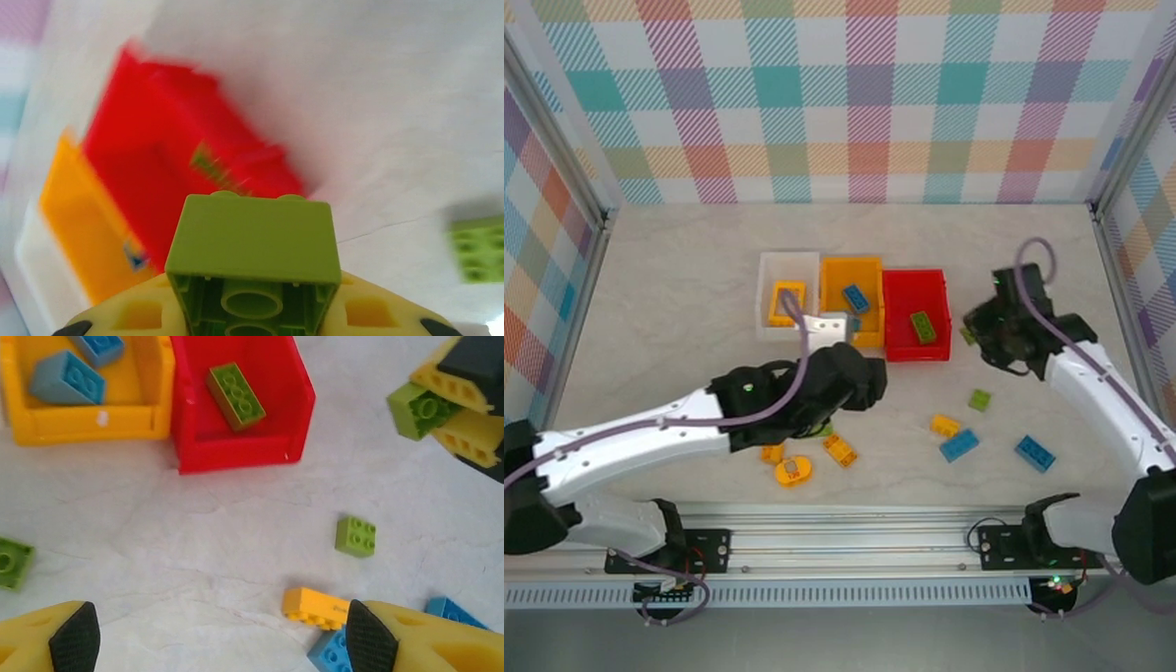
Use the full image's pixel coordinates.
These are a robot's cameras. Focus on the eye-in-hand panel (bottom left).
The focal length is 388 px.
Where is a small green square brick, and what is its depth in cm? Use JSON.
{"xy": [356, 535], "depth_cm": 36.7}
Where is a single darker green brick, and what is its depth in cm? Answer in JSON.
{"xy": [236, 394], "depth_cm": 38.5}
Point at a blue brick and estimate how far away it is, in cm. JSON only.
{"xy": [334, 652], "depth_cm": 31.4}
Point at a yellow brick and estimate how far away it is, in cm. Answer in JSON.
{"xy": [316, 605], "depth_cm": 31.5}
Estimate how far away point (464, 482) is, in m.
0.482
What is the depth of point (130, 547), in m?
0.313
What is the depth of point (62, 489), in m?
0.312
